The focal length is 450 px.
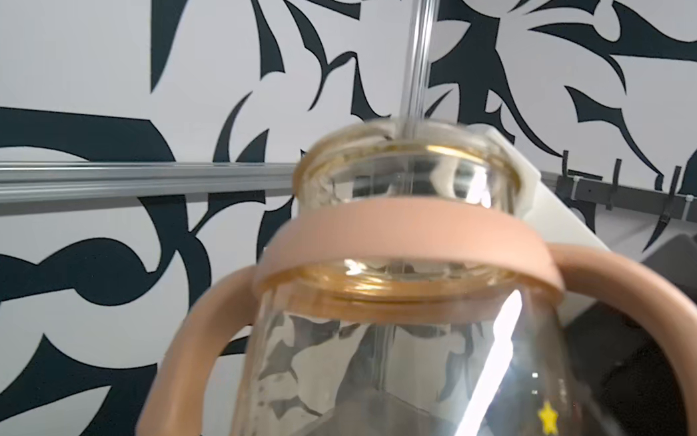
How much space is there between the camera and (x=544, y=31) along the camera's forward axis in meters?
0.730

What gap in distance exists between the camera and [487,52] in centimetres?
79.6

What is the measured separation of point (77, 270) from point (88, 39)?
0.217 m

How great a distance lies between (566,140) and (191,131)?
1.838 ft

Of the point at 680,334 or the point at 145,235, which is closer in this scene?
the point at 680,334

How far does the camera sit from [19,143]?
460mm

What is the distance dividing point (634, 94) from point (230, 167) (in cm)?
58.7

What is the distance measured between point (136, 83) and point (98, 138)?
0.225ft

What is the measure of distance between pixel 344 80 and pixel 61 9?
393 millimetres

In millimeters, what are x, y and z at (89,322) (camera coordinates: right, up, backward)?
(-283, -112, -523)

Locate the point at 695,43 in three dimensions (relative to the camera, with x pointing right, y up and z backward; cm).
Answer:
(48.3, 22.5, -59.8)

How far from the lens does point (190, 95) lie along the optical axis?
57.5cm

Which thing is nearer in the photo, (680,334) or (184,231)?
(680,334)

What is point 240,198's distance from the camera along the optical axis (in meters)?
0.647

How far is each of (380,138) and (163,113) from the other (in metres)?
0.519

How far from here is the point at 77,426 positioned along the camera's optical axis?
0.526m

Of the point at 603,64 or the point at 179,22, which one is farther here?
the point at 603,64

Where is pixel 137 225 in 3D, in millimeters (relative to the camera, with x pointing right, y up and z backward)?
(-237, -12, -546)

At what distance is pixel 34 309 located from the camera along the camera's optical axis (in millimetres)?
482

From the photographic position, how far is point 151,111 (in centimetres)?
54.4

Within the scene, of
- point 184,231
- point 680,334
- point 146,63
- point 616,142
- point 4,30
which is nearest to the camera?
point 680,334

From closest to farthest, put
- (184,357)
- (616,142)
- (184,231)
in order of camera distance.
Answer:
(184,357), (184,231), (616,142)

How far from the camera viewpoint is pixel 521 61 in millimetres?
757
